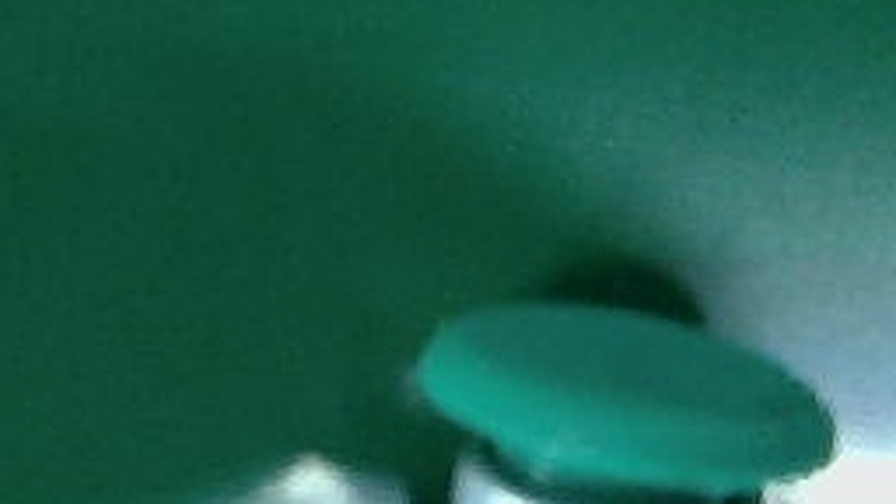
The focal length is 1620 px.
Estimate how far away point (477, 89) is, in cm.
16.4
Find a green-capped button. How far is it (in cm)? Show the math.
Position in the image: (600, 397)
Edge pixels: (424, 390), (822, 408)
Size in pixels = √((822 − 424)² + (408 − 390)²) = 398 px
True size ≈ 4.0 cm
Distance from the camera = focal length × true size ÷ size in pixels = 1620 × 4.0 ÷ 398 = 16.3 cm
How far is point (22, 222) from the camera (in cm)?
16.4
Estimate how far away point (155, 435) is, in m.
0.17
